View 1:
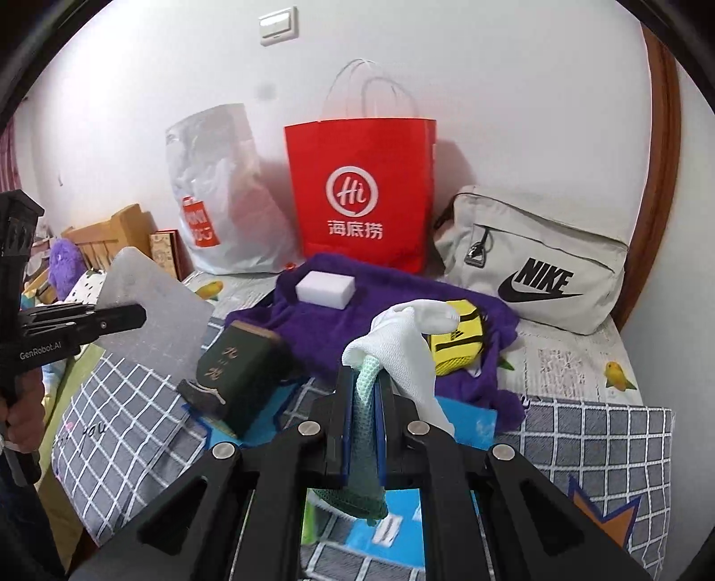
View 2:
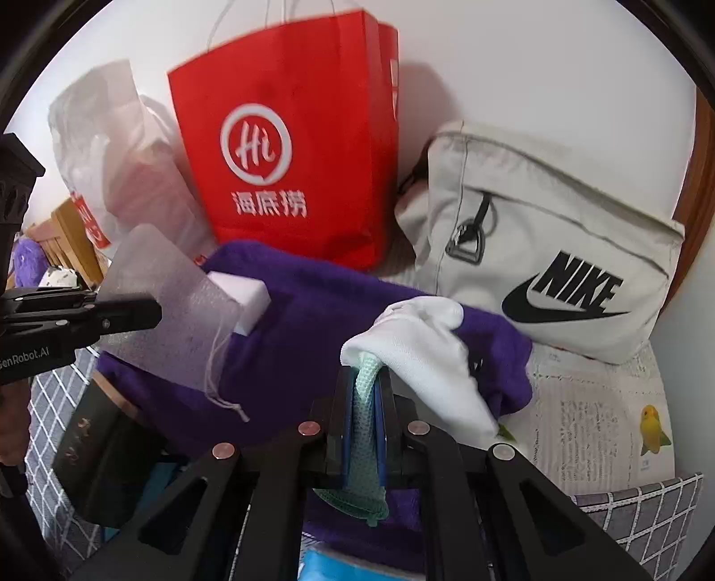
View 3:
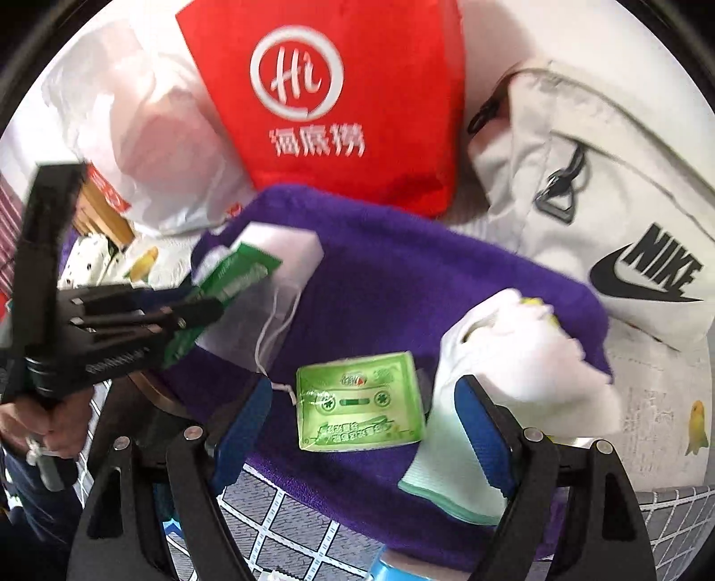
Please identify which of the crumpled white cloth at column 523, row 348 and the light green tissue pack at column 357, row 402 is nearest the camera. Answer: the crumpled white cloth
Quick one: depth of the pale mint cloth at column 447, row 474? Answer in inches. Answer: 4.6 inches
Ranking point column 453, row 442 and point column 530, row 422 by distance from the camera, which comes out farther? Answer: point column 453, row 442
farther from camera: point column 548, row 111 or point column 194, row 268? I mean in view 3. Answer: point column 194, row 268
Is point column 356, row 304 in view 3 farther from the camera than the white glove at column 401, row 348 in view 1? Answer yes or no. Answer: yes
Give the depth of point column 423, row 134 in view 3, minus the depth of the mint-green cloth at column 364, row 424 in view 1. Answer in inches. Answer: 2.8 inches
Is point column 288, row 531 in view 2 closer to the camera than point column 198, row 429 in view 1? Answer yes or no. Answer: yes
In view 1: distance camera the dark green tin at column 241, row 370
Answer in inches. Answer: 10.3 inches
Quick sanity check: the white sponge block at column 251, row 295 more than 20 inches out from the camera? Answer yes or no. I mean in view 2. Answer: no
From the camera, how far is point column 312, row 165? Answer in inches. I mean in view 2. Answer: 8.7 inches
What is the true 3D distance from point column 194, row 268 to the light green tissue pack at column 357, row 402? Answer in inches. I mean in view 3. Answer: 7.5 inches
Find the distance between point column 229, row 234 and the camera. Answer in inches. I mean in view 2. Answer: 12.4 inches
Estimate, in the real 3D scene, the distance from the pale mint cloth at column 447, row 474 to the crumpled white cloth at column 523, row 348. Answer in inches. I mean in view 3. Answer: 2.9 inches
